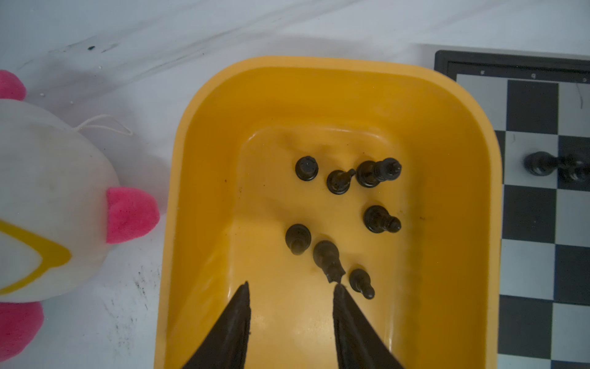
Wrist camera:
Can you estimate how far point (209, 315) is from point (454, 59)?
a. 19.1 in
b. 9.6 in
b.
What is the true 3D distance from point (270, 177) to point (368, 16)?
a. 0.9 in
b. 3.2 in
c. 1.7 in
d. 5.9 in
d.
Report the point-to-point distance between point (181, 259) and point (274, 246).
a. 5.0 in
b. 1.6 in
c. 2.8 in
c.
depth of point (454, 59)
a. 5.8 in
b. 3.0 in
a.
